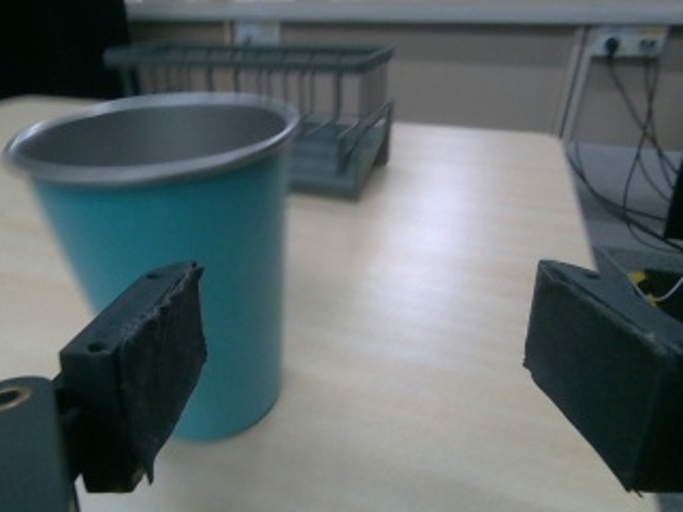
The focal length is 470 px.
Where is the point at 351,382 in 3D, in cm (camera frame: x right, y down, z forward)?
(0.4, 5.5, 20.3)

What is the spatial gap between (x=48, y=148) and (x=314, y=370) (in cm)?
13.6

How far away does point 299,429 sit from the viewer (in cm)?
18.2

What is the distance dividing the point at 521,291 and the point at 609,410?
0.658 ft

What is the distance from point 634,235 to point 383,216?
1714mm

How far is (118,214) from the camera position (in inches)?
4.72

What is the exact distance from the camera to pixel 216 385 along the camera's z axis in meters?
0.160

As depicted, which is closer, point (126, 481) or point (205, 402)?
point (126, 481)

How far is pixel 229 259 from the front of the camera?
0.137 m

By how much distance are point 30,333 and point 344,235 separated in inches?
7.57

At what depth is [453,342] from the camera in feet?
0.740

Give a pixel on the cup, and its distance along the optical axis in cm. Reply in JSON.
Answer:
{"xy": [165, 246], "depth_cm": 12.6}

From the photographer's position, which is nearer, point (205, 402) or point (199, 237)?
point (199, 237)

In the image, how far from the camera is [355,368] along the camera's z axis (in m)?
0.210

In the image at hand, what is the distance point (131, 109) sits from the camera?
0.176m

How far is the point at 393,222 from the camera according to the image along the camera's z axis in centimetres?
33.8

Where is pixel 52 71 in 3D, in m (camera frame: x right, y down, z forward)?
(-0.947, -0.605, 1.470)
